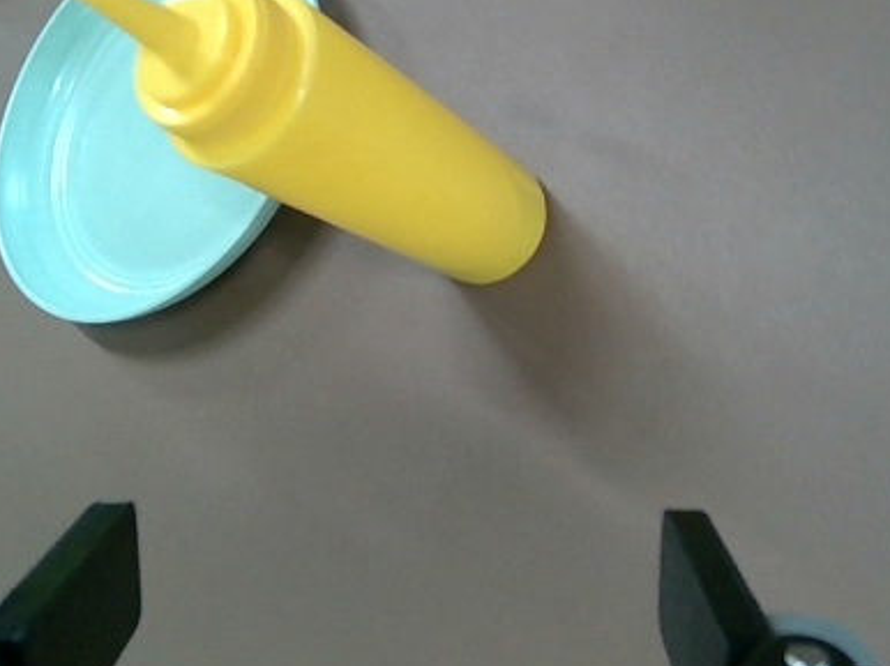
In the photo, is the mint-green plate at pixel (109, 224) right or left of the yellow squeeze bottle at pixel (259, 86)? Left
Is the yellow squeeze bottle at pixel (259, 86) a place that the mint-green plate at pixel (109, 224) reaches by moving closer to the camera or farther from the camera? Closer
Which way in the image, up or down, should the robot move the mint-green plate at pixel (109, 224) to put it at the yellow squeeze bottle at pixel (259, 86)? Up
